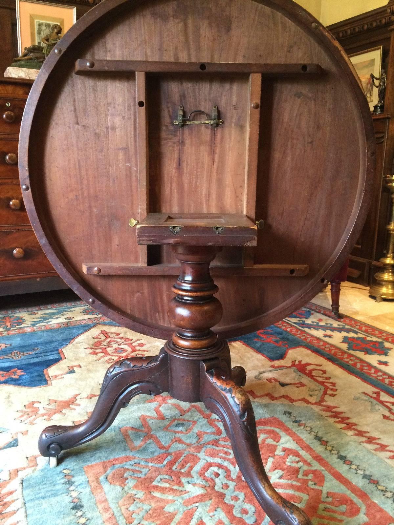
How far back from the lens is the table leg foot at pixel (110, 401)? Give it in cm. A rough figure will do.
187
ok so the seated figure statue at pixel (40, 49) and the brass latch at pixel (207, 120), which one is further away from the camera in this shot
seated figure statue
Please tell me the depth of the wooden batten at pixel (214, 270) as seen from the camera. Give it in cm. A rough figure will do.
188
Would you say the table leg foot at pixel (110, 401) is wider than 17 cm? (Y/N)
N
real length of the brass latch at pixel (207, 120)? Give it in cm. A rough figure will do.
13
